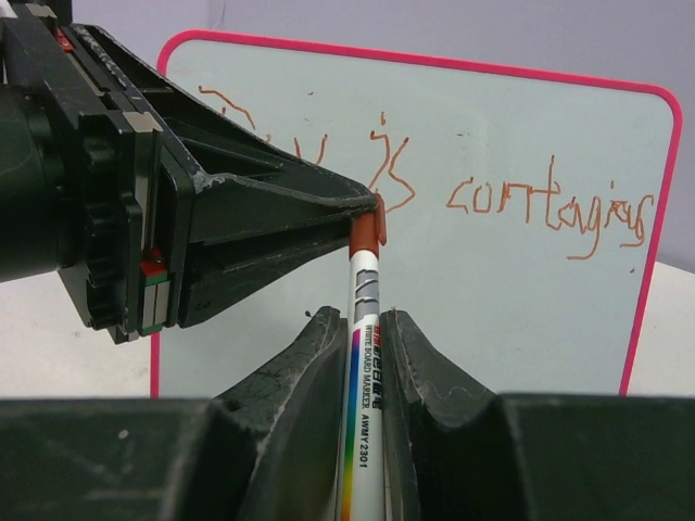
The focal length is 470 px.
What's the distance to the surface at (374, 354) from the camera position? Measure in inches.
4.8 inches.
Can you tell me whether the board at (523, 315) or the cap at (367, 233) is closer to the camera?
The cap.
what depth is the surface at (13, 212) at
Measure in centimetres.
13.0 centimetres.
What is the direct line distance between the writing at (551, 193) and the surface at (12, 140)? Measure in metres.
0.300 metres.
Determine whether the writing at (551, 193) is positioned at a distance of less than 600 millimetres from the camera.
Yes.
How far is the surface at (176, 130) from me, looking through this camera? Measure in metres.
0.173 metres.
